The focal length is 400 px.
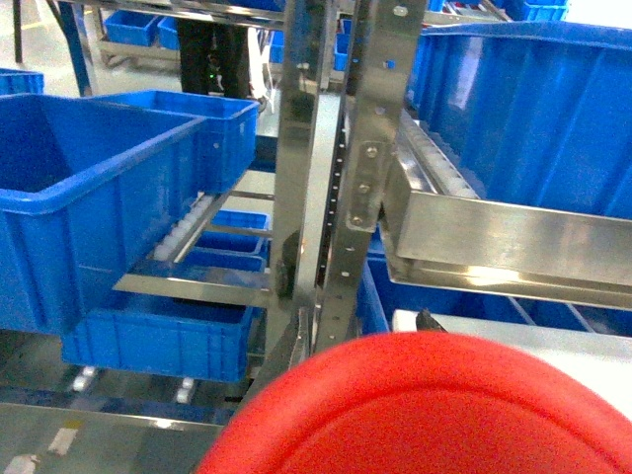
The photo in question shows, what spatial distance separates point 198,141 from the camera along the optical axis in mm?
802

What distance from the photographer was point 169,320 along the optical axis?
0.840 m

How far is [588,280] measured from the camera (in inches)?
16.90

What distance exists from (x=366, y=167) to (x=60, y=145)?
2.215ft

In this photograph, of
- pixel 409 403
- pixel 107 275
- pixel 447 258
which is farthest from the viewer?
pixel 107 275

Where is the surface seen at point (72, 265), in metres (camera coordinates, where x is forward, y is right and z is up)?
(0.417, -0.266, -0.021)

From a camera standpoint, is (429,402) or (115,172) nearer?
(429,402)

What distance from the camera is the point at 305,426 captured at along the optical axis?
6.2 centimetres

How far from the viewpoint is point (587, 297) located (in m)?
0.428

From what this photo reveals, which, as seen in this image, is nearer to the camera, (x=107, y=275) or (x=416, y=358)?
(x=416, y=358)

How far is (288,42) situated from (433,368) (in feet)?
1.295

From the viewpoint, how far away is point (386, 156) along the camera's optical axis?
1.587ft

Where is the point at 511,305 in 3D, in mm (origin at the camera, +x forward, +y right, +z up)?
(950, 443, -145)

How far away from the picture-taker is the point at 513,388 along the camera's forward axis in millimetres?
67

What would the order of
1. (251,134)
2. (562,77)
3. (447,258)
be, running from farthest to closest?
(251,134), (447,258), (562,77)

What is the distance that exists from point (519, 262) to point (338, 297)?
30.7 cm

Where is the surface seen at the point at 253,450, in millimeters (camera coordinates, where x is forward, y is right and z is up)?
(61, -11, -32)

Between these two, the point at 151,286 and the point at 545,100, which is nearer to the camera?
the point at 545,100

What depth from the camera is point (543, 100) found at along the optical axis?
330 millimetres

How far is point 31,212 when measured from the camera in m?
0.347

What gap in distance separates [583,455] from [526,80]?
360mm

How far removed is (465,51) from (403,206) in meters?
0.291

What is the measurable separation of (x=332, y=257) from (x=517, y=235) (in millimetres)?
268
